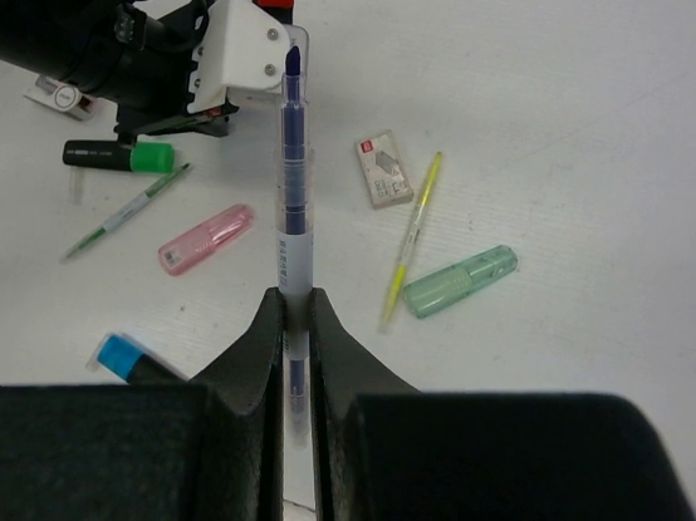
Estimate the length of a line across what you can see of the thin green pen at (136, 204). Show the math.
Real span ≈ 14.3 cm
Endpoints: (64, 260), (188, 165)
Apparent span = sqrt((188 - 64)^2 + (260 - 165)^2) = 156 px
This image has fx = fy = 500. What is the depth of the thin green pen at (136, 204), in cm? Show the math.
Distance = focal length * real span / apparent span = 500 * 14.3 / 156 = 45.8 cm
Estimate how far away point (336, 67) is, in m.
0.412
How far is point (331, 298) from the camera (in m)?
0.387
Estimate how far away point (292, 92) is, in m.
0.105
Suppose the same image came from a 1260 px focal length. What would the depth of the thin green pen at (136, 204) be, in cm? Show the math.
Distance = focal length * real span / apparent span = 1260 * 14.3 / 156 = 115.5 cm
